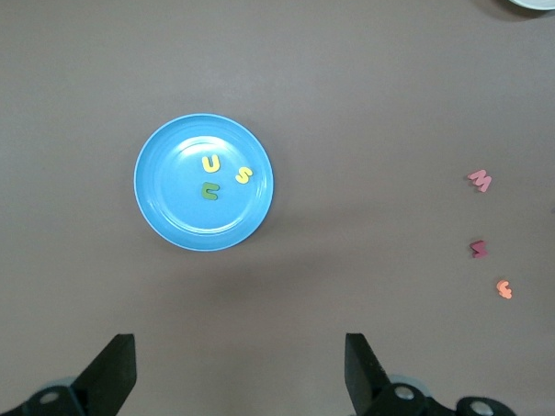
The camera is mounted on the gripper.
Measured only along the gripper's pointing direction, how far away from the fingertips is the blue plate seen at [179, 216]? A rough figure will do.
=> about 0.37 metres
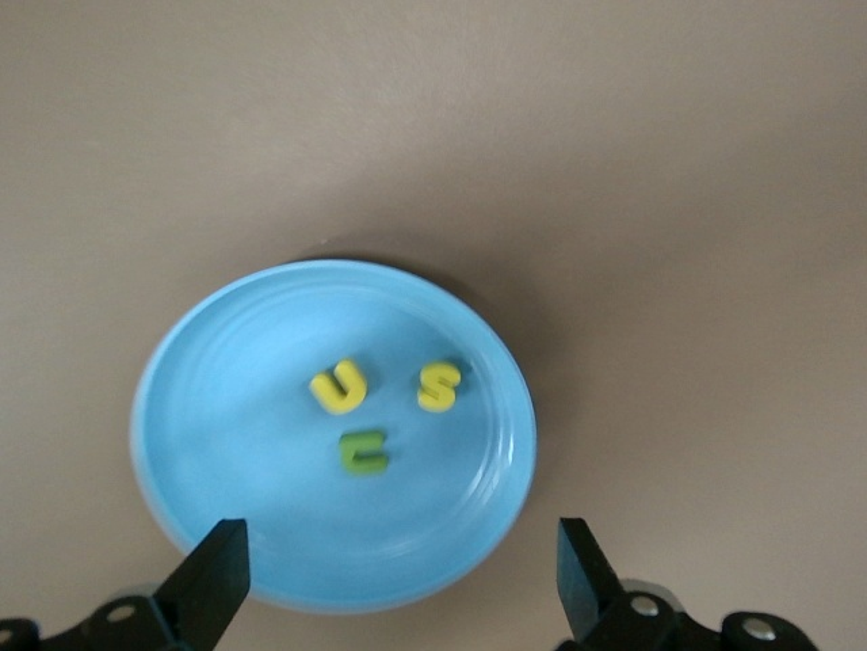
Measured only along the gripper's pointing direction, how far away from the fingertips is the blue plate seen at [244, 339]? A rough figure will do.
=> about 0.10 metres
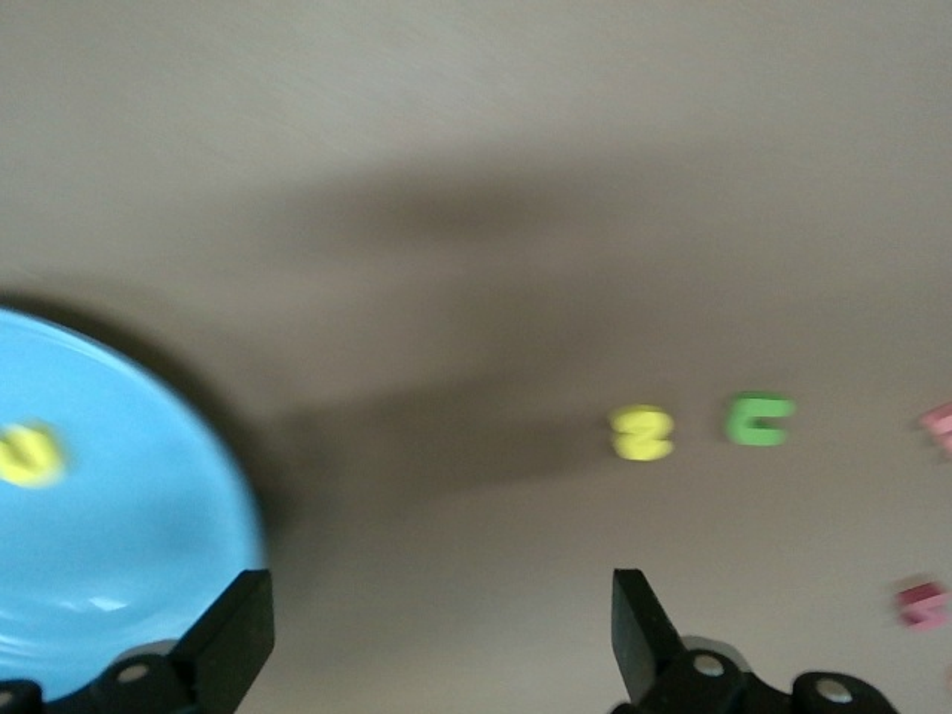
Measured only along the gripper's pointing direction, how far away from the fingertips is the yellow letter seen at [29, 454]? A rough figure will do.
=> about 0.07 metres
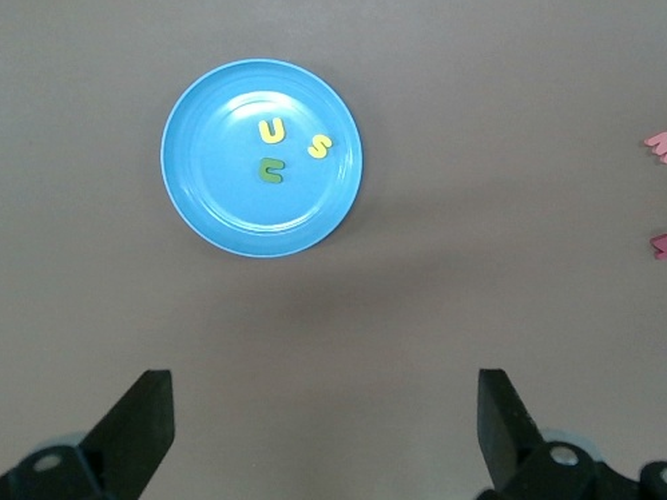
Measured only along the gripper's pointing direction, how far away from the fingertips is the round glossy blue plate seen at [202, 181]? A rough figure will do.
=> about 0.37 metres
